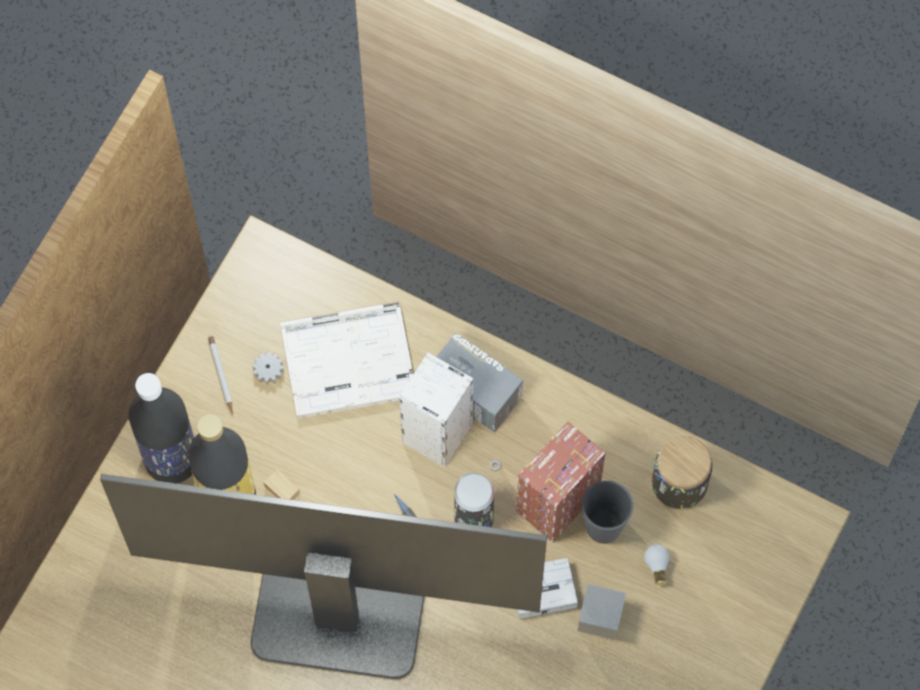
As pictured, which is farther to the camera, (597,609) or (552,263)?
(552,263)

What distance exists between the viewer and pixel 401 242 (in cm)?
473.4

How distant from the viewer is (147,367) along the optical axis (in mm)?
4279

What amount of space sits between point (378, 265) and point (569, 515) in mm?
1052

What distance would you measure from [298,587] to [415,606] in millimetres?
159

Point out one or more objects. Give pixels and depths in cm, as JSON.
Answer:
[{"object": "can", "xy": [474, 500], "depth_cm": 369.3}, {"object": "box", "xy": [559, 481], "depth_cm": 366.5}]

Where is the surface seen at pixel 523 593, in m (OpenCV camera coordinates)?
(0.080, 0.313, 3.557)

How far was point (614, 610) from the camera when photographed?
3.726 meters

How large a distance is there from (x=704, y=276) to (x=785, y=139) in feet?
1.996

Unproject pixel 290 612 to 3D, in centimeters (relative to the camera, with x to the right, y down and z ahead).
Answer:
(-22.6, 35.6, 377.0)

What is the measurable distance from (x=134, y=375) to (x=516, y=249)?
696 millimetres

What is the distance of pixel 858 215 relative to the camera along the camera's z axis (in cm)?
381.5

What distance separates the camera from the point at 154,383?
3573mm

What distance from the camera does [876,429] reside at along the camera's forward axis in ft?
14.677

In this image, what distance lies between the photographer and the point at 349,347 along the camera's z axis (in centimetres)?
390.6

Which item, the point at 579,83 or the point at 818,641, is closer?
the point at 579,83

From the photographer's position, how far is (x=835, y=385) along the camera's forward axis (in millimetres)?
4399

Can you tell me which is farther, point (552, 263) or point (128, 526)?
point (552, 263)
